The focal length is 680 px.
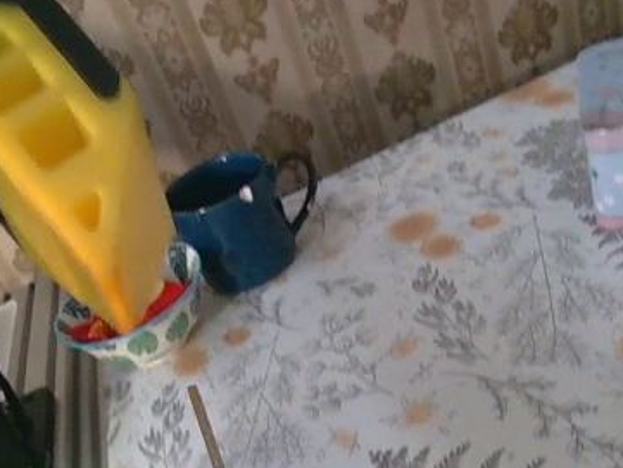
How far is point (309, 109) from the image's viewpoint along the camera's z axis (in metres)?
0.723

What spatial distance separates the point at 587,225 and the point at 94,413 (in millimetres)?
372

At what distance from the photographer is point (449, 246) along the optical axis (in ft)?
1.665

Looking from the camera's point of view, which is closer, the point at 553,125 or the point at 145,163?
the point at 145,163

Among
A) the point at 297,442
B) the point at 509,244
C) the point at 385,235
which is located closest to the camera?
the point at 297,442

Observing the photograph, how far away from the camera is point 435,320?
0.444 m

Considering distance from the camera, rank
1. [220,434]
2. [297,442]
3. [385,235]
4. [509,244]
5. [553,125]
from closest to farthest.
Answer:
1. [297,442]
2. [220,434]
3. [509,244]
4. [385,235]
5. [553,125]

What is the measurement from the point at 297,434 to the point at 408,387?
0.071 metres

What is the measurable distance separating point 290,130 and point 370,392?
1.256 ft

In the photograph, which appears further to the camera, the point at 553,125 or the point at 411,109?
the point at 411,109

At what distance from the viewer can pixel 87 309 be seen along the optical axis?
503 millimetres

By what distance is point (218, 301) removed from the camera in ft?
1.797

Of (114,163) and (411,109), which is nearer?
(114,163)

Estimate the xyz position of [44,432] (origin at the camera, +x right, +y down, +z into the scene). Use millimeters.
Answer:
(-197, 146, 469)

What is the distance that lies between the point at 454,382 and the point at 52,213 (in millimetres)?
328

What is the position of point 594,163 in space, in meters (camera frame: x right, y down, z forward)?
(0.174, -0.043, 0.442)

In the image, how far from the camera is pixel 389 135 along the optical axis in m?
0.760

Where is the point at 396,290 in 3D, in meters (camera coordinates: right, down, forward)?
(0.059, 0.041, 0.483)

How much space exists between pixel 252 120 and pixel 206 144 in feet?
0.177

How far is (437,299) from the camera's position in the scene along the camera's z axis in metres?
0.460

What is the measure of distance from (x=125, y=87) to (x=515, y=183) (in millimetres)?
469

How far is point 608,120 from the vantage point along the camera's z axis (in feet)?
1.414

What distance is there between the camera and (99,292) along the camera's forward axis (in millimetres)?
105
